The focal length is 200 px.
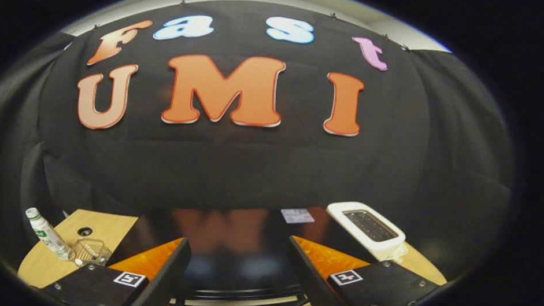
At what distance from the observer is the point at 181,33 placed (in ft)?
1.525

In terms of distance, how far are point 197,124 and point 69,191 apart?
72.6 cm

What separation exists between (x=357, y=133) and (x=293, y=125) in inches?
10.79

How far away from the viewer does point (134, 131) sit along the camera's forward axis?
0.494 meters

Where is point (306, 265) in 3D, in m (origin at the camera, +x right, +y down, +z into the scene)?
(0.028, 0.071, 0.105)

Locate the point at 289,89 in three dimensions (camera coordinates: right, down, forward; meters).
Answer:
(0.066, -0.200, 0.567)

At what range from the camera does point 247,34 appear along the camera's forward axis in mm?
506

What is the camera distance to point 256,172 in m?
0.594

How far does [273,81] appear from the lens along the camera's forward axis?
0.552 meters

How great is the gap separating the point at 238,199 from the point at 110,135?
1.680ft

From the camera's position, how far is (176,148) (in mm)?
534

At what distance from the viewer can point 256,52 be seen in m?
0.525

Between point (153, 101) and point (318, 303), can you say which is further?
point (153, 101)

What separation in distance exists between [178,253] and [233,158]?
473 mm

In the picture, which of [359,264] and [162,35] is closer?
[359,264]

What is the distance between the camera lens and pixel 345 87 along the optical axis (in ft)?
1.978
